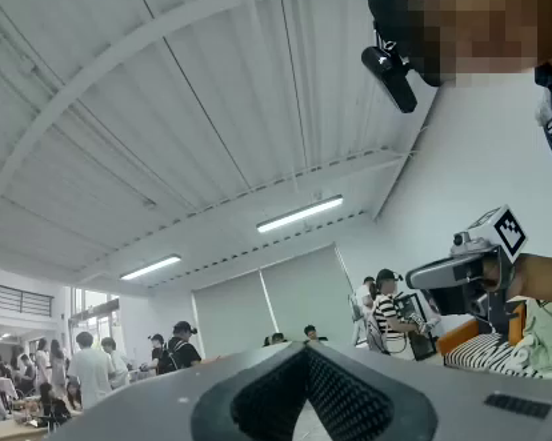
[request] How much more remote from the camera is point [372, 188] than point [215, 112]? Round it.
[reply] 1.7 m.
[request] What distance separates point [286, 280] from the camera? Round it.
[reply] 4.0 m.
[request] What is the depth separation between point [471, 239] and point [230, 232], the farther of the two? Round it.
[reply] 3.0 m.
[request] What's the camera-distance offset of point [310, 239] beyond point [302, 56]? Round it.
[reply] 2.9 m.
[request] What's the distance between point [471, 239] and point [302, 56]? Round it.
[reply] 1.5 m.
